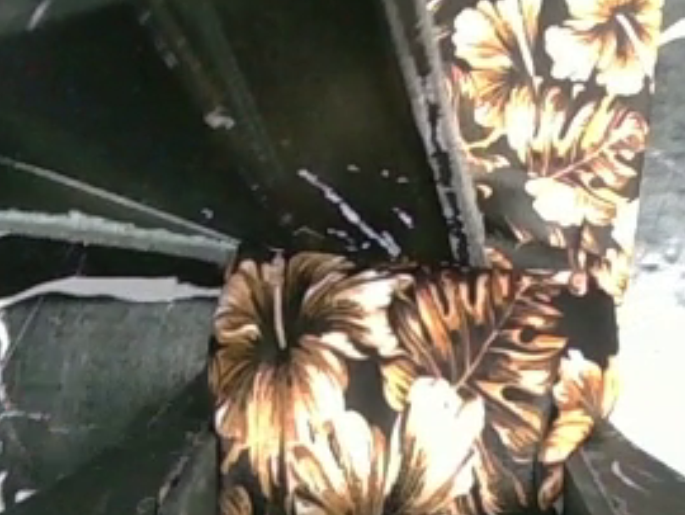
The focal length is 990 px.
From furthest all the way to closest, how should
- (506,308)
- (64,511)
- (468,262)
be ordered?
(468,262), (506,308), (64,511)

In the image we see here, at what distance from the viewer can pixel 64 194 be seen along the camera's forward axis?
0.387ft

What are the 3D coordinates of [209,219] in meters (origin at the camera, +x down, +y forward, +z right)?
(-0.005, 0.126, -0.017)

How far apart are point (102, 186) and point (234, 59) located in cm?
2.8

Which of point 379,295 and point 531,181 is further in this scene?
point 531,181

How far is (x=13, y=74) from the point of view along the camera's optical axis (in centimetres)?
10.5

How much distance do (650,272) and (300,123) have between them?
7.8cm

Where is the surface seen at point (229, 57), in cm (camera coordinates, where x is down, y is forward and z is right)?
(-2.0, 10.2, -1.1)

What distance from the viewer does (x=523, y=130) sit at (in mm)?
147

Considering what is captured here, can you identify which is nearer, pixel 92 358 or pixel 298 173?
pixel 298 173

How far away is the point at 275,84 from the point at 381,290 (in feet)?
0.084

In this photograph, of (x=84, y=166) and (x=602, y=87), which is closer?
(x=84, y=166)

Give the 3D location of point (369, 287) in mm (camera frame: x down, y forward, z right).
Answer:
(3, 112, 3)

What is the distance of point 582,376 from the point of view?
0.338ft

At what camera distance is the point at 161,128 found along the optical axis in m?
0.113

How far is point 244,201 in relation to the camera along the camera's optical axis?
12.4 cm

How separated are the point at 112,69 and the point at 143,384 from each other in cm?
6.3

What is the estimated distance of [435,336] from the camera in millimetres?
106

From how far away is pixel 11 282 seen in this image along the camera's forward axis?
0.156m

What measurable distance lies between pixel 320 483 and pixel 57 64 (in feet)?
0.169

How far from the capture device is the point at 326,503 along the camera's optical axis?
4.10 inches

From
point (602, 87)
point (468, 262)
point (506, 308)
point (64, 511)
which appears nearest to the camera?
point (64, 511)

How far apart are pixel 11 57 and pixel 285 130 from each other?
30 mm
